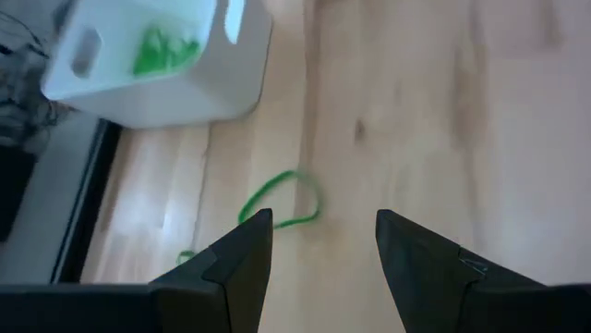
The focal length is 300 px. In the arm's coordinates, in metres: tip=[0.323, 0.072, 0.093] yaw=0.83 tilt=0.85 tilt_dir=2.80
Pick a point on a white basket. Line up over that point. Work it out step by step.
White basket: pixel (210, 92)
Going straight down, the gripper lands at: (376, 255)
Error right in the picture ≈ -0.105 m
Error up in the picture ≈ 0.122 m
Picture right, in the arm's axes = (cos(yaw), sin(yaw)) = (cos(0.83), sin(0.83)) = (0.675, 0.738)
Picture up, in the arm's axes = (-sin(yaw), cos(yaw)) = (-0.738, 0.675)
Move = error right × picture right + error up × picture up = -0.105 × (0.675, 0.738) + 0.122 × (-0.738, 0.675) = (-0.161, 0.005) m
Target = tip + move = (0.323, 0.072) + (-0.161, 0.005) = (0.162, 0.077) m
Length of the move = √((-0.161)² + 0.005²) = 0.161 m
Lined up before the move (within 0.02 m)? 0.161 ≥ 0.02, so no
